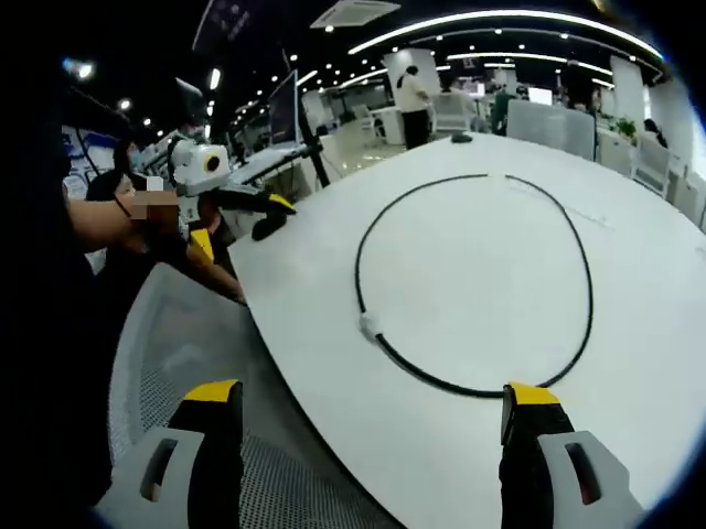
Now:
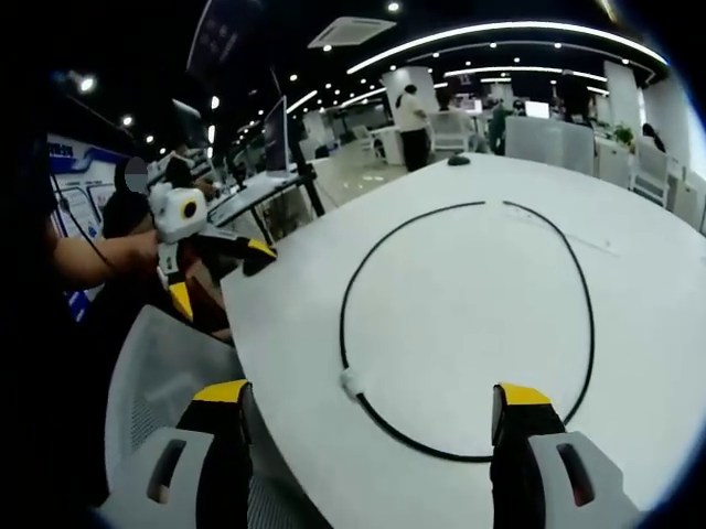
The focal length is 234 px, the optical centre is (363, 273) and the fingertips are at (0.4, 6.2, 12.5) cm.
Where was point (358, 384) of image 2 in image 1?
[377, 326]
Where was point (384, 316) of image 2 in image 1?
[396, 267]
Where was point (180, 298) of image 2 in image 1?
[201, 243]
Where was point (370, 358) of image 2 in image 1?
[386, 304]
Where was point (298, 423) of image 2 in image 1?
[316, 369]
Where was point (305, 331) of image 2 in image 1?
[319, 284]
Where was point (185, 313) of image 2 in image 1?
[206, 257]
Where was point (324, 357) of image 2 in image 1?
[340, 307]
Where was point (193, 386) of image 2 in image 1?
[199, 357]
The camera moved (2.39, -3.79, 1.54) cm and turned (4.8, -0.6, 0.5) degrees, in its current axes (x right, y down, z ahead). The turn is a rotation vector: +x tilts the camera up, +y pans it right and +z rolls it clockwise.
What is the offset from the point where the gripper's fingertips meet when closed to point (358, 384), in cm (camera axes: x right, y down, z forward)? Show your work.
In image 1: (377, 326)
Lens distortion: too large to triangulate
Depth by eye ≈ 23.5 cm
Right of the camera ≈ -0.6 cm
Down from the camera ≈ 12.1 cm
Offset = (right, down, depth) - fingertips = (-0.6, 12.1, 23.5) - (0.4, 6.2, 12.5) = (-1.0, 5.9, 11.0) cm
If I closed now, would that point be between the fingertips? no
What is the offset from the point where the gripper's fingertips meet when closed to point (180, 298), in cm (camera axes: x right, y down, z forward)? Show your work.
In image 1: (201, 243)
Lens distortion: too large to triangulate
Depth by eye ≈ 22.1 cm
Right of the camera ≈ -22.4 cm
Down from the camera ≈ 3.0 cm
Offset = (right, down, depth) - fingertips = (-22.4, 3.0, 22.1) - (0.4, 6.2, 12.5) = (-22.8, -3.2, 9.6) cm
If I closed now, would that point be between the fingertips? no
